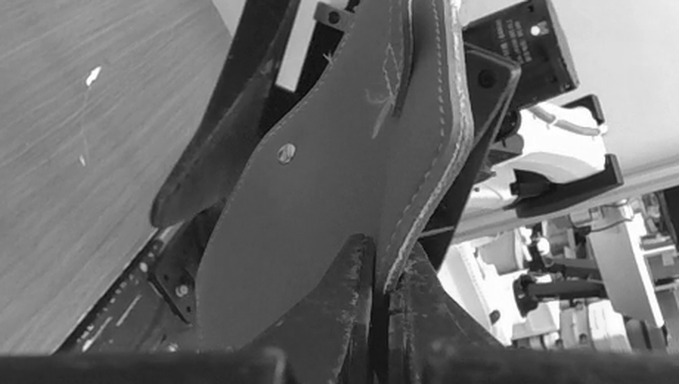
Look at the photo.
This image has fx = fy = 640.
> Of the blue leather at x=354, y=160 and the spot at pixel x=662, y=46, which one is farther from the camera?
the spot at pixel x=662, y=46
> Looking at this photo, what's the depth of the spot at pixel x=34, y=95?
541 mm
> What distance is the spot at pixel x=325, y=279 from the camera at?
109 mm
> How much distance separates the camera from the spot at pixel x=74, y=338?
515 mm
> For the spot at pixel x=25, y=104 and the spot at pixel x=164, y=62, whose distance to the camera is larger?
the spot at pixel x=164, y=62
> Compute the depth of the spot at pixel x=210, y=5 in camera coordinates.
838 mm
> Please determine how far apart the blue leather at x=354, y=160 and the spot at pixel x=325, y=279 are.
47 mm
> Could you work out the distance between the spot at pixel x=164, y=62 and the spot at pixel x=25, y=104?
208 mm
